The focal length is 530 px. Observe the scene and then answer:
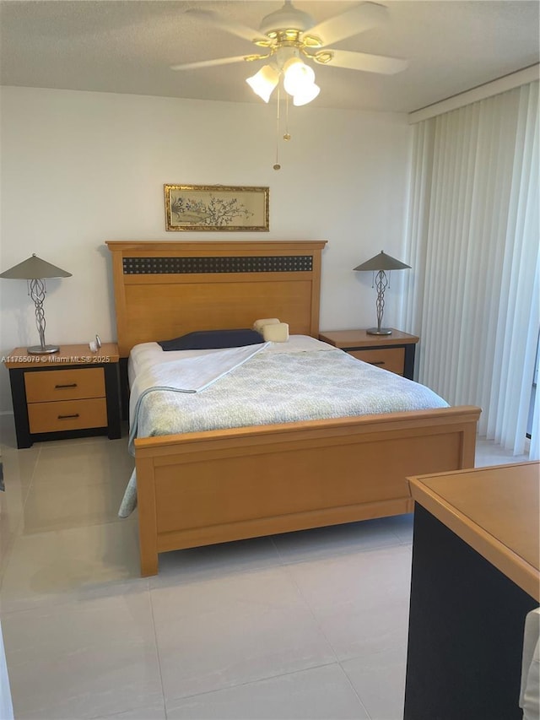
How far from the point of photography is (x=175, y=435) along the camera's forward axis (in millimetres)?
2250

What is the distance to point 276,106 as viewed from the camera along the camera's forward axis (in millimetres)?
4156

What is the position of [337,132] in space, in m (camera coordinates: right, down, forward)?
(0.56, -1.87, 4.34)

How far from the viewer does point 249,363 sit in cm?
339

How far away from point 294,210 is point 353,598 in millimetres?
3162

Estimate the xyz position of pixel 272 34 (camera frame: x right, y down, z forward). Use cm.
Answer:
(1, -139, 225)

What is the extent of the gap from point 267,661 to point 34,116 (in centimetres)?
373

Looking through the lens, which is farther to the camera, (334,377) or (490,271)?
(490,271)

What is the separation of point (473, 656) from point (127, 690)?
46.3 inches

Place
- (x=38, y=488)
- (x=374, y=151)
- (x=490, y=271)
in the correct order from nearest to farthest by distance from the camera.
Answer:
(x=38, y=488), (x=490, y=271), (x=374, y=151)

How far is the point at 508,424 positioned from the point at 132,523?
253 cm

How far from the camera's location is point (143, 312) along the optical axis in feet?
13.4

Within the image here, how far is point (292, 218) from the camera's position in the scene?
173 inches

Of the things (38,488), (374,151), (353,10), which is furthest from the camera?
(374,151)

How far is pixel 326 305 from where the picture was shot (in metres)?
4.63

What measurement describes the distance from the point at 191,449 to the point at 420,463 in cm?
114

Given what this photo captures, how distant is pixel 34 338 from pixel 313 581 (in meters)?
2.87

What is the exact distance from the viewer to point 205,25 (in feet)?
8.36

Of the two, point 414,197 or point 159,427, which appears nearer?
point 159,427

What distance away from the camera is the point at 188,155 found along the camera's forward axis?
405cm

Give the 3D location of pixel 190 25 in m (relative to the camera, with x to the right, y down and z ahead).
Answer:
(-0.39, -1.63, 2.57)

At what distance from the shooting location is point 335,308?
183 inches
